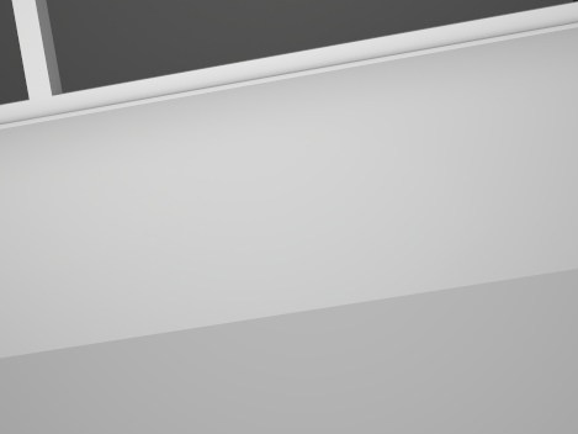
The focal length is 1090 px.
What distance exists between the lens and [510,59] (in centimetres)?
379

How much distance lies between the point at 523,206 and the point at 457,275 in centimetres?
34

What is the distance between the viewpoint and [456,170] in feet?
12.8

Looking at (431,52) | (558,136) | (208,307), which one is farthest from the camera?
(208,307)

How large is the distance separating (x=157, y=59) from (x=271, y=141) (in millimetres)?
5637

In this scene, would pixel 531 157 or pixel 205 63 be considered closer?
pixel 531 157

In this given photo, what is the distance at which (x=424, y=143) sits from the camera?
3886mm

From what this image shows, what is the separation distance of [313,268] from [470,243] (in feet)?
1.86

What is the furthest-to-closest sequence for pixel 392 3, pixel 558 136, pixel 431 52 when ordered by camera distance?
1. pixel 392 3
2. pixel 558 136
3. pixel 431 52

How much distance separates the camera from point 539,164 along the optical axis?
3.86m

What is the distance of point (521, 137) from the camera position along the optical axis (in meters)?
3.84

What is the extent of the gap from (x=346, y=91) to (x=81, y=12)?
236 inches

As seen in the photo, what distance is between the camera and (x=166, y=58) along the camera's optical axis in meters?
9.36

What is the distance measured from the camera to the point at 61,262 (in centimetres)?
412

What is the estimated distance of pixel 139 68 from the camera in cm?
940

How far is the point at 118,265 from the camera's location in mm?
4101

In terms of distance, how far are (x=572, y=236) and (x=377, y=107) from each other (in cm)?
81

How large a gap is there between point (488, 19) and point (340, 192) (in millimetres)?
866

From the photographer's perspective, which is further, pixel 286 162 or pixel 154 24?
pixel 154 24

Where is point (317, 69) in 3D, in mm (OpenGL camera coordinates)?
(93, 478, -3563)

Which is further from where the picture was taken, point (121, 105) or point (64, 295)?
point (64, 295)

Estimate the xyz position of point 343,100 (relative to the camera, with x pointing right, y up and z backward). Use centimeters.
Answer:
(19, 41, -389)

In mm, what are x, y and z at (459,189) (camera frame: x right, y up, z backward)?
(604, 96, -3903)
